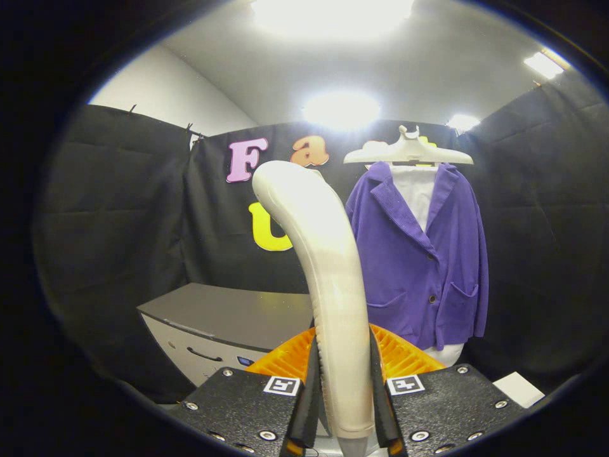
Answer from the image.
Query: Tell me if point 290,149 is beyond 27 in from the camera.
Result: Yes.
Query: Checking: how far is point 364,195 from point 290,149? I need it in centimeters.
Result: 84.6 cm.
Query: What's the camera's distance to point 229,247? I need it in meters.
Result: 1.121 m.
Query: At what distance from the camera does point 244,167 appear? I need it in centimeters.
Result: 116.7 cm.
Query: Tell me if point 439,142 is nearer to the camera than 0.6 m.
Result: No.
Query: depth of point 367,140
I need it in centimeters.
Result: 110.2 cm.
